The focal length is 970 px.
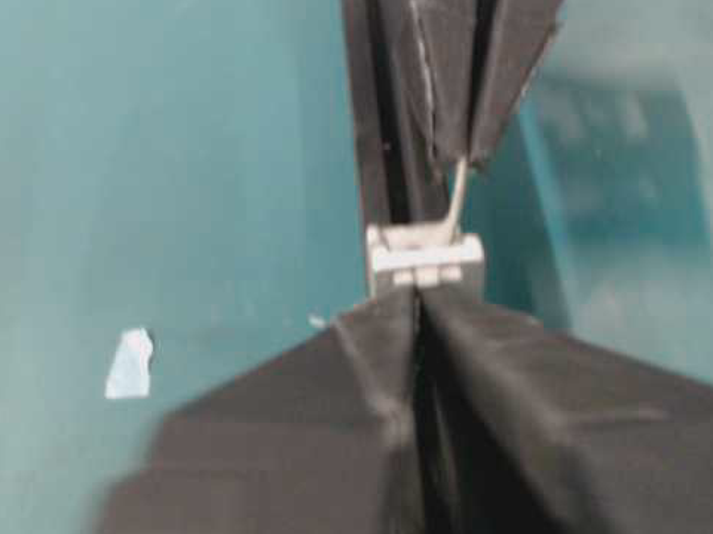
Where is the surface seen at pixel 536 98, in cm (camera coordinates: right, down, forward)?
(5.1, -4.8, 27.7)

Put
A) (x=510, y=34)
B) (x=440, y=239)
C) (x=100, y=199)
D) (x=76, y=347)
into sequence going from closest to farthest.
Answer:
(x=510, y=34) < (x=440, y=239) < (x=76, y=347) < (x=100, y=199)

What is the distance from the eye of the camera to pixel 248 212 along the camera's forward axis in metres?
0.26

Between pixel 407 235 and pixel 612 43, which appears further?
pixel 612 43

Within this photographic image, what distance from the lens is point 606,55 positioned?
0.936 feet

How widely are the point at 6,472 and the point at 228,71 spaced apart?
5.38 inches

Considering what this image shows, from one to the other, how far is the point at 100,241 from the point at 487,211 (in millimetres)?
103

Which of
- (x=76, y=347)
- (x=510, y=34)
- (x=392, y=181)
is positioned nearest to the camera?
(x=510, y=34)

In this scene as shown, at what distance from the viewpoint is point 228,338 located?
23.4 centimetres

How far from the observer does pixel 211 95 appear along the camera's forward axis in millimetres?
286

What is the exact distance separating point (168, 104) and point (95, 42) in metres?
0.04

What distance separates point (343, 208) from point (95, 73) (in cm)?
9.7

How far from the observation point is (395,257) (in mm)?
176

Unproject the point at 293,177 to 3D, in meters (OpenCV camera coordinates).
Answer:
(-0.017, -0.025, 0.264)

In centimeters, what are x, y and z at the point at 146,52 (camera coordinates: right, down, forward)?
(-6.6, -6.7, 30.0)

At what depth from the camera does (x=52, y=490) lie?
213 millimetres

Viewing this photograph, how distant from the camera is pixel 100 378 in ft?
0.75

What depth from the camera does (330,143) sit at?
0.889 ft

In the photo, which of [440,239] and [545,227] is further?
[545,227]

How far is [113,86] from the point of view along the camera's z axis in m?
0.29

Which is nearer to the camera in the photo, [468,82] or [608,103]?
[468,82]

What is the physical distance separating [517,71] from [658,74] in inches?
5.53
